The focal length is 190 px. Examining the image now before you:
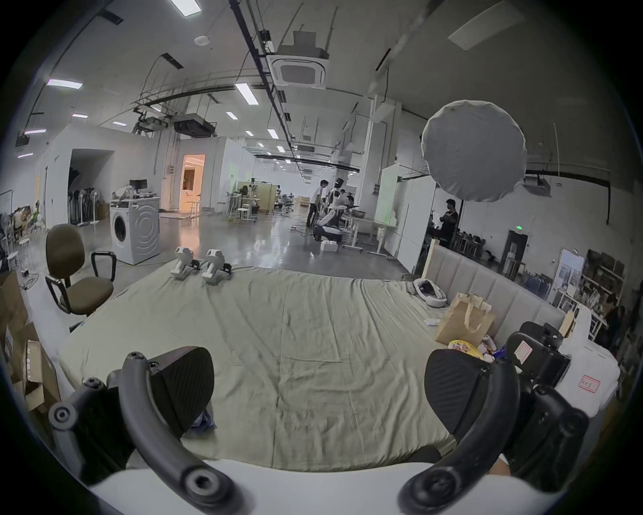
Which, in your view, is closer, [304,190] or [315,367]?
[315,367]

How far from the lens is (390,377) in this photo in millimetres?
540

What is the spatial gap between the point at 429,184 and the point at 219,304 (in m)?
3.296

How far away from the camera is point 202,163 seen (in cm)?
578.1

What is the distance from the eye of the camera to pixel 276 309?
84.3cm

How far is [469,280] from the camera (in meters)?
0.941

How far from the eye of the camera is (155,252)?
205.9cm

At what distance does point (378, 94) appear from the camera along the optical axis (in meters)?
4.708

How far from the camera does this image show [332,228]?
14.646 ft

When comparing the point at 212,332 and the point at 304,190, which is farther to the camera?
the point at 304,190

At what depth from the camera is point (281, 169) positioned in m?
7.031

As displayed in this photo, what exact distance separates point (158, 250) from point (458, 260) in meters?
3.492

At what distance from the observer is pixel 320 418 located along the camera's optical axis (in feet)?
1.249

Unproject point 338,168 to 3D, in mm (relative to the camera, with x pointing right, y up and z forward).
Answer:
(662, 3557, 7009)

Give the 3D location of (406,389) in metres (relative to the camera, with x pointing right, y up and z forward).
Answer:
(0.281, -0.431, 0.489)

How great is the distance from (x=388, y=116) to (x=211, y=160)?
21.874ft

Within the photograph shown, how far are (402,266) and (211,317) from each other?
11.937ft

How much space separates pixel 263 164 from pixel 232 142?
1.591 meters

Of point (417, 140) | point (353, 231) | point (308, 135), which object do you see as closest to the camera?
point (353, 231)

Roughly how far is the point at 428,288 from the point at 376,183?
560.0 cm

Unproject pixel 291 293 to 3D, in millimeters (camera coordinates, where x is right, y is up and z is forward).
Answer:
(-165, -189, 1018)

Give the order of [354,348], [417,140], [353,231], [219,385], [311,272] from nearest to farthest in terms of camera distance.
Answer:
[219,385] → [354,348] → [311,272] → [353,231] → [417,140]

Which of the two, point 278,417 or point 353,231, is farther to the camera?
point 353,231
